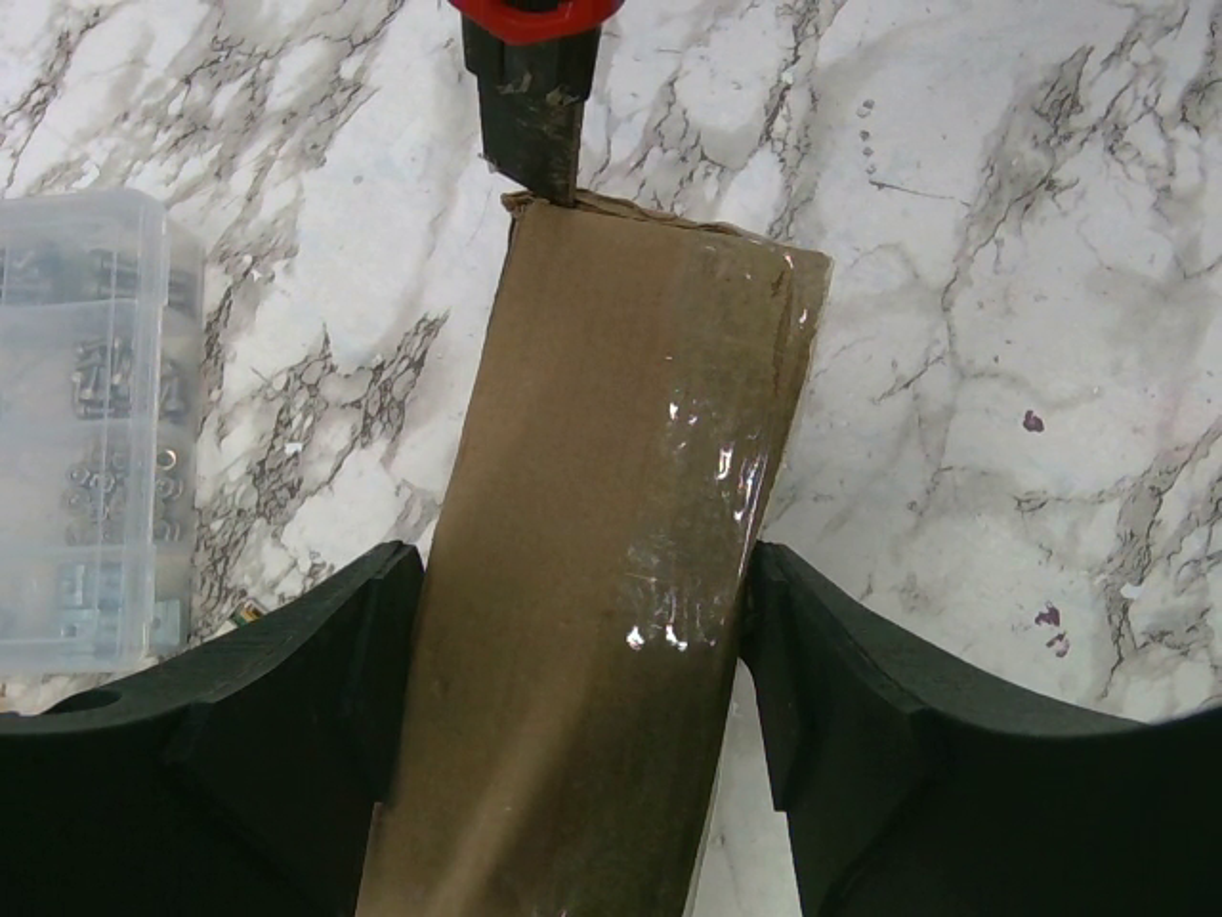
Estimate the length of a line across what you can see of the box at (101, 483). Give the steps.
True size ≈ 19.9 cm
Endpoints: (101, 193), (101, 669)
Apparent size = 669 - 193 = 476 px
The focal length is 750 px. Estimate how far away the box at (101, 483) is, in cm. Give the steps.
Distance = focal length × true size / apparent size = 750 × 19.9 / 476 = 31.4 cm
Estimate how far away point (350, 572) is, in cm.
12.3
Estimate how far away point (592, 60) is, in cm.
12.3
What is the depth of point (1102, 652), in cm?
29.4
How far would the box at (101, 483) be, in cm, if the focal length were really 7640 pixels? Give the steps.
Distance = focal length × true size / apparent size = 7640 × 19.9 / 476 = 319.4 cm
